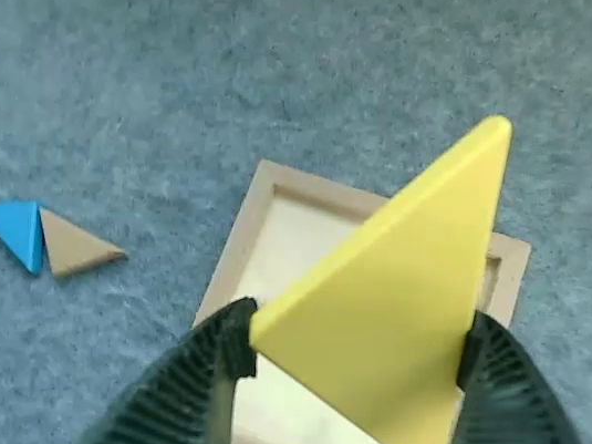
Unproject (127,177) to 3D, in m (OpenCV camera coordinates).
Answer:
(-0.082, -0.022, 0.247)

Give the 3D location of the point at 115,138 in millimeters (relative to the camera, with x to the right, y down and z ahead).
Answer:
(-90, -41, 254)

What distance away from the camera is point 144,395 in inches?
3.54

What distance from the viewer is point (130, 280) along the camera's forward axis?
0.232 metres

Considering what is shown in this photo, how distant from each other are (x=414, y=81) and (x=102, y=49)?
164mm

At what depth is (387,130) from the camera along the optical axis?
23.0cm

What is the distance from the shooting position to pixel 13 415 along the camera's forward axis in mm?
225

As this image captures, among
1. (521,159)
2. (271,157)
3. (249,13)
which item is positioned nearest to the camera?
(521,159)

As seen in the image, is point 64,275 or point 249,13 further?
point 249,13

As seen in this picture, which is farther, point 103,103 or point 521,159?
point 103,103

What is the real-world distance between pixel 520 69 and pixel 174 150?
16.7 centimetres

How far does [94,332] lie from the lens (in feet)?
0.750

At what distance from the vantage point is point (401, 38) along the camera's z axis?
242 millimetres

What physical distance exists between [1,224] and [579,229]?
25.8 centimetres

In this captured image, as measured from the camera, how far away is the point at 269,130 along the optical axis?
241 mm

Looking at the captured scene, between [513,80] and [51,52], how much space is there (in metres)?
0.238

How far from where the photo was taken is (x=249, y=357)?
0.112 m
